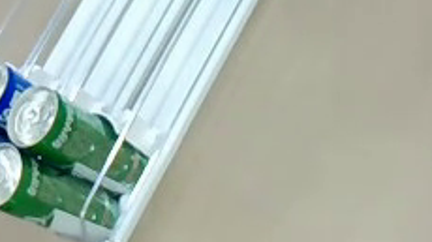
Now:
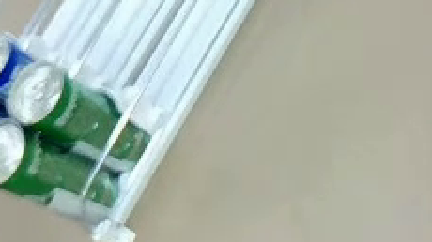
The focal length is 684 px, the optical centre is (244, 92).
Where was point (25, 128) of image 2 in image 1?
[22, 151]
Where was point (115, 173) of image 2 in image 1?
[115, 195]
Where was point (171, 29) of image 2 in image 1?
[167, 53]
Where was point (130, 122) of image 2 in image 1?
[126, 143]
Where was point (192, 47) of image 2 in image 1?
[187, 70]
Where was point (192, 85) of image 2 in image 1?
[188, 107]
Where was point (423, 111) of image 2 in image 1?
[413, 122]
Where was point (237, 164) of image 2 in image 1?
[233, 182]
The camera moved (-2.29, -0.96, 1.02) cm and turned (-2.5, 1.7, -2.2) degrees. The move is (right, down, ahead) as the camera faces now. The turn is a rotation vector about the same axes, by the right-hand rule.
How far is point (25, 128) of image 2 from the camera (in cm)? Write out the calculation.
In image 1: (22, 151)
Lens distortion: too large to triangulate
Estimated depth ≈ 50.2 cm
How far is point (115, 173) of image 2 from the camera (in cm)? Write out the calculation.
In image 1: (115, 195)
Lens distortion: small
Without the rotation = (115, 195) rotated by (2.5, -1.7, 2.2) degrees = (91, 160)
Shift in x = 91 − 115 = -24 px
Pixels from centre = 91 − 244 = -153 px
Depth = (focal length × move right − pixels from centre × move ahead) ÷ shift = (684 × (-2.29) − (-153) × 1.02) ÷ (-24) = (-1566.36 − (-156.06)) ÷ (-24) = -1410.3 ÷ (-24) = 58.8 cm
